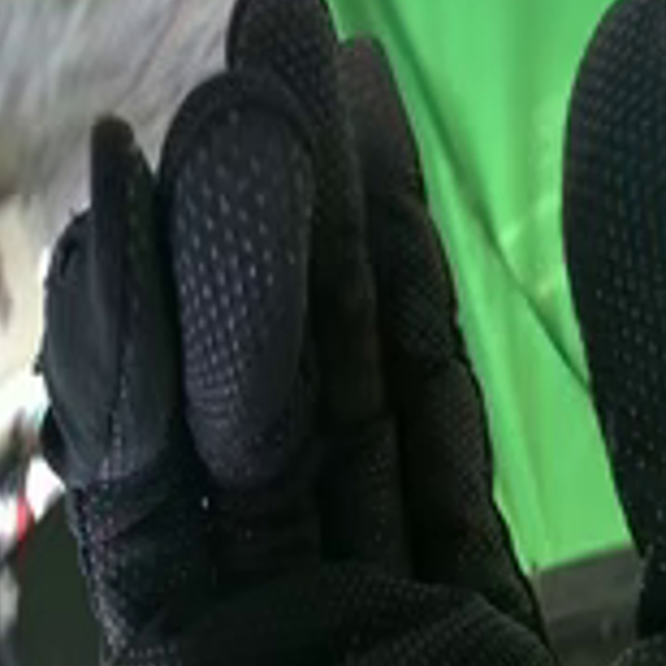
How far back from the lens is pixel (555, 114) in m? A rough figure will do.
Close to 1.3 m.
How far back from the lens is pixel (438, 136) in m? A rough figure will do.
Close to 1.4 m.
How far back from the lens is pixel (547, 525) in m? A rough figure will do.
Close to 1.6 m.
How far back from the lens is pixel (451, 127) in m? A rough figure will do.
Close to 1.4 m.
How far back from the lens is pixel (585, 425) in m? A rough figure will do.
Close to 1.5 m.
